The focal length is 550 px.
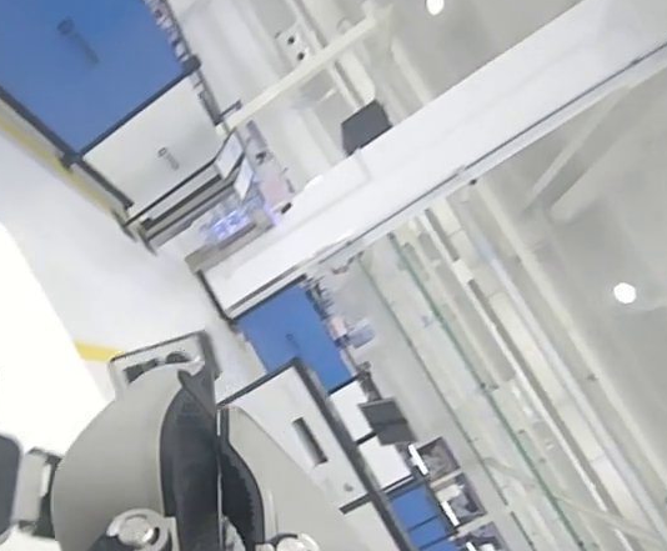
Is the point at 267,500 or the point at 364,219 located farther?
the point at 364,219

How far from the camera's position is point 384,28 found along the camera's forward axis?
4312 mm

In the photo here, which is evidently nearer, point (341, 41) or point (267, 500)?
point (267, 500)

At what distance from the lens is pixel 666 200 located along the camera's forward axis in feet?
11.980

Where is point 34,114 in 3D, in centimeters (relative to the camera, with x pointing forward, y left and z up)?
(209.7, 117.2, 61.4)

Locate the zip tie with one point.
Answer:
(221, 460)

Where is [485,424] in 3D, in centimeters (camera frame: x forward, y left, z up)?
(451.7, -110.9, -120.5)

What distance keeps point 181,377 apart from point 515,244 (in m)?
4.500

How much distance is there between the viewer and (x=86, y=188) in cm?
253.8

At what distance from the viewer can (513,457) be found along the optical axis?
4507 millimetres

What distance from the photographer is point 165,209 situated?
9.876 ft

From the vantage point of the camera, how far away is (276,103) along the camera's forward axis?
4.311 m

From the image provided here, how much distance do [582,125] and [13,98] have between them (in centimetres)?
312.2

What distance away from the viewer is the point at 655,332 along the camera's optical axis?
402.8cm

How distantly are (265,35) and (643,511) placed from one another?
4.357 m

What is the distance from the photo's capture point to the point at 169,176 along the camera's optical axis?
285.7 centimetres

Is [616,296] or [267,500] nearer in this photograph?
[267,500]

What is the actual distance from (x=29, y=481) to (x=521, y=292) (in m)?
4.568
